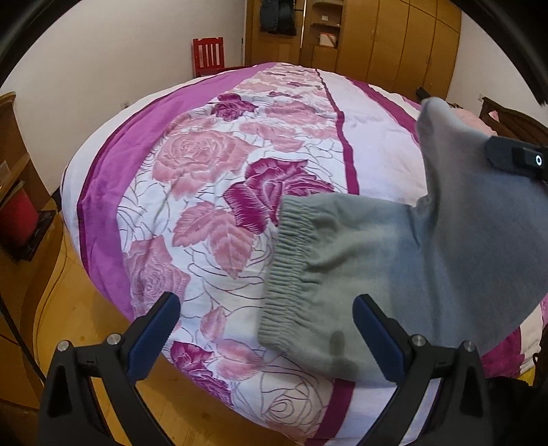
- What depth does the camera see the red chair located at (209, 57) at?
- approximately 155.2 centimeters
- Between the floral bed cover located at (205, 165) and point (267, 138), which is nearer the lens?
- the floral bed cover located at (205, 165)
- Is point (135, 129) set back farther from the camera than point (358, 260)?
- yes
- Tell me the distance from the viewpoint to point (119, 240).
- approximately 20.0 centimeters
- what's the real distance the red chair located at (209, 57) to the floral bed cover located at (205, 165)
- approximately 225.9 centimeters
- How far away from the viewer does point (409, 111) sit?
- approximately 65.0 centimeters
